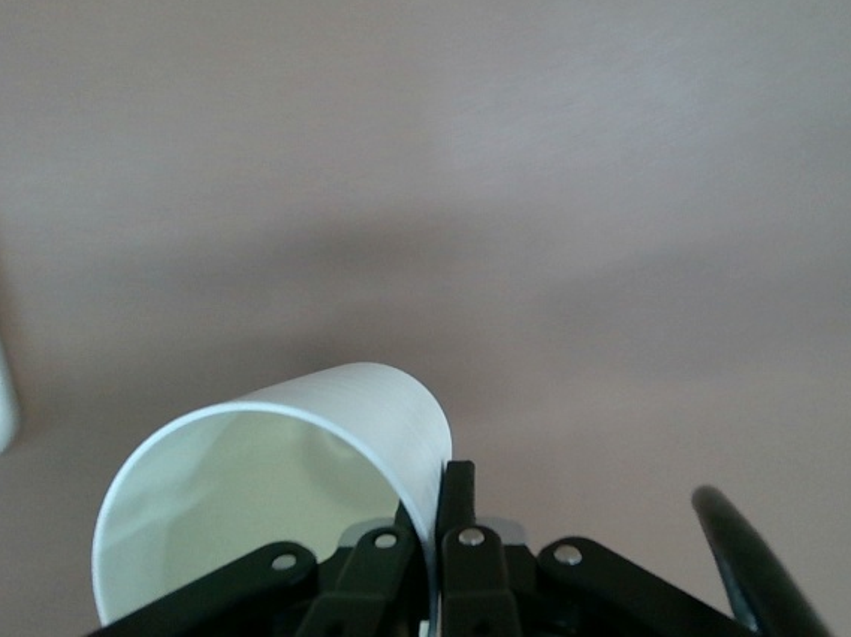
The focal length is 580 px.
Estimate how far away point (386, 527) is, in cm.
12.1
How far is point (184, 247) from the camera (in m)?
0.321
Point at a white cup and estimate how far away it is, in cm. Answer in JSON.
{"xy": [298, 461], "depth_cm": 19.7}
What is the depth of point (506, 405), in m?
0.337
